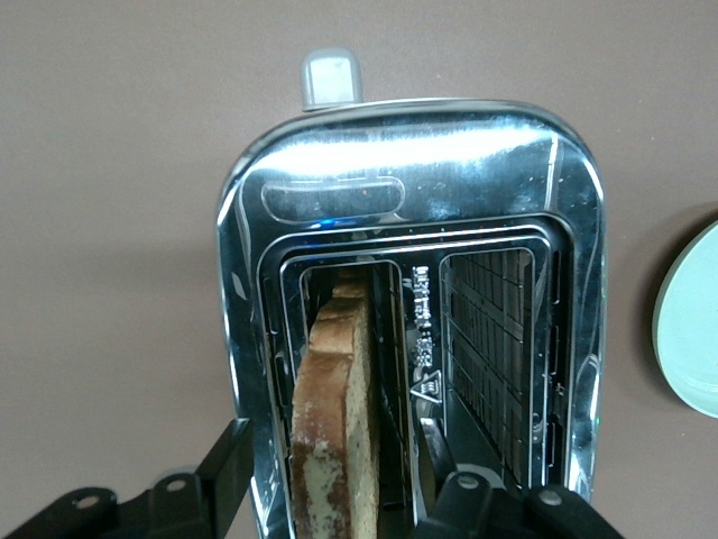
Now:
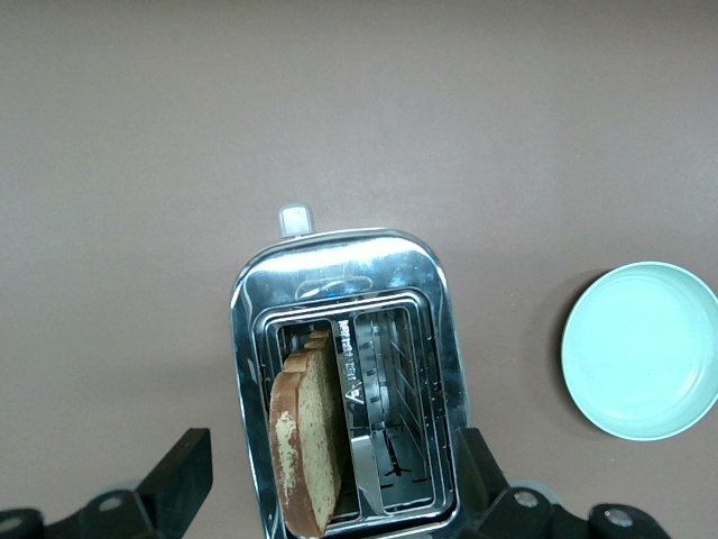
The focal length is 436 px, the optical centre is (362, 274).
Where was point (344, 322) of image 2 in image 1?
[423, 270]
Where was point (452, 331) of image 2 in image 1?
[600, 295]
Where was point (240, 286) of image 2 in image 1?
[235, 192]
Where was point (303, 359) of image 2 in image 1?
[346, 329]
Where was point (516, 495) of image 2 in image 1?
on the gripper
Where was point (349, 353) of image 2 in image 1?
[425, 322]
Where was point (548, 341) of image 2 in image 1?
[637, 291]
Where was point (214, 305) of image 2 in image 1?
[194, 213]
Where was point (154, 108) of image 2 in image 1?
out of view
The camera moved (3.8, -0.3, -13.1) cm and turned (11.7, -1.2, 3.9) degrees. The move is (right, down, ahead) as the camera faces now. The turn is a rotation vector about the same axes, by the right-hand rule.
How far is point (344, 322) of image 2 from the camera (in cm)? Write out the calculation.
Match in image 1: (423, 270)
Lens distortion: small
Corrected for the turn = (423, 270) rotated by (-11.7, 1.2, -3.9) degrees = (436, 356)
Disparity in x = 436 - 344 = 92 px
Pixels from centre = 436 - 362 = 74 px
Depth = (focal length * move right - pixels from centre * move ahead) / disparity = (436 * 3.8 - 74 * (-13.1)) / 92 = (1656.8 - (-969.4)) / 92 = 2626.2 / 92 = 28.5 cm
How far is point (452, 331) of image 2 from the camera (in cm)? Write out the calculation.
Match in image 1: (600, 295)
Lens distortion: small
Corrected for the turn = (600, 295) rotated by (-11.7, 1.2, -3.9) degrees = (623, 370)
Disparity in x = 623 - 452 = 171 px
Pixels from centre = 623 - 362 = 261 px
Depth = (focal length * move right - pixels from centre * move ahead) / disparity = (436 * 3.8 - 261 * (-13.1)) / 171 = (1656.8 - (-3419.1)) / 171 = 5075.9 / 171 = 29.7 cm
